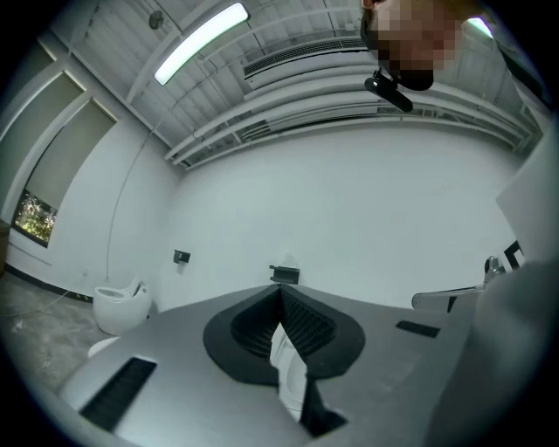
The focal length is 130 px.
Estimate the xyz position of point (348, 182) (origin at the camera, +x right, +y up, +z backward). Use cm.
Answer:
(51.5, 29.4, -88.6)

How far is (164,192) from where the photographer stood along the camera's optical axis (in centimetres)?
177.1

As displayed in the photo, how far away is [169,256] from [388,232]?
215.6 centimetres

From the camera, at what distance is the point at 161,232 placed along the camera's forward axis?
65.52 inches

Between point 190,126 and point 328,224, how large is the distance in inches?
93.31

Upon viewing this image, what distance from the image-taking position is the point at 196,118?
1437mm

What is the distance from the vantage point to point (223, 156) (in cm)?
176.7

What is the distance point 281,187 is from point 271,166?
327 millimetres

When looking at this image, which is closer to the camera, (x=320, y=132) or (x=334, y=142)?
(x=334, y=142)

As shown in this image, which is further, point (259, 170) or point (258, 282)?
point (259, 170)

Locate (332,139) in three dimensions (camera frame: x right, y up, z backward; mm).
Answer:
(524, 816, -1125)

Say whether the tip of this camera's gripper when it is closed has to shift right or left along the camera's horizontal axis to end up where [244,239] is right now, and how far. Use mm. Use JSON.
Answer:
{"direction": "left", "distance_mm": 278}

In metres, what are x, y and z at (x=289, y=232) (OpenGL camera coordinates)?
(0.071, -0.076, -0.900)

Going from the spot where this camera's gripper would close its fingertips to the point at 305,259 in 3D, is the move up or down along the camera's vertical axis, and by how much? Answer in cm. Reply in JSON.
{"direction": "down", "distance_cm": 18.3}

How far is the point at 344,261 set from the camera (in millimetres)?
700

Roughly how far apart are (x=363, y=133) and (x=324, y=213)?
993 mm

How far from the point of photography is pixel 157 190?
1655 mm

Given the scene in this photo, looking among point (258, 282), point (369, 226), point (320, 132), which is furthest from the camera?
point (320, 132)

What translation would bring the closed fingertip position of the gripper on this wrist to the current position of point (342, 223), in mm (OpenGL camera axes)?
(397, 44, -681)

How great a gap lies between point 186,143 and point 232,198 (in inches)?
48.23

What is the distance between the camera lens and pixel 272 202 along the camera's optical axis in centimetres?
106.0

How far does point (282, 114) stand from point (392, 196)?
1315 millimetres

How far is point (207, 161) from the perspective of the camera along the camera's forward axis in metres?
1.939

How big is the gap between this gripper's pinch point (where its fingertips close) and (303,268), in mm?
715

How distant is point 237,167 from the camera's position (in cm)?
148.3

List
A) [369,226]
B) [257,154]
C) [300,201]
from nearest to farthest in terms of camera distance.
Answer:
[369,226]
[300,201]
[257,154]

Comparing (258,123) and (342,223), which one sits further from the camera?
(258,123)
